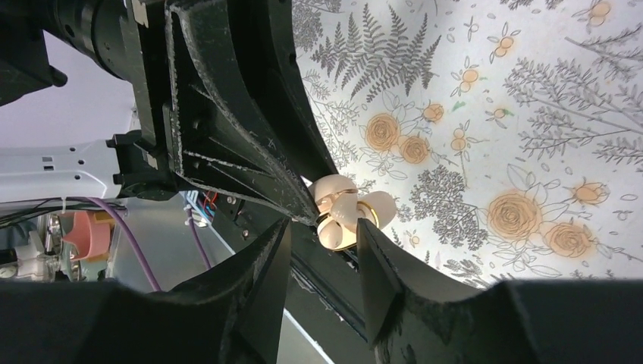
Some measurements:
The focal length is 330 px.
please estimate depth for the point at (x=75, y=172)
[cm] About 36.6 cm.
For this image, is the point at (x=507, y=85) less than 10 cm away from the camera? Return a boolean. False
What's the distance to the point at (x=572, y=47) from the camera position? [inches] About 9.7 in.
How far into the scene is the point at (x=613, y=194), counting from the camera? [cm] About 23.6 cm.
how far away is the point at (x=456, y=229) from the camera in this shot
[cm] About 30.6 cm.
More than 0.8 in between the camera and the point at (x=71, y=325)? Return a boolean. True
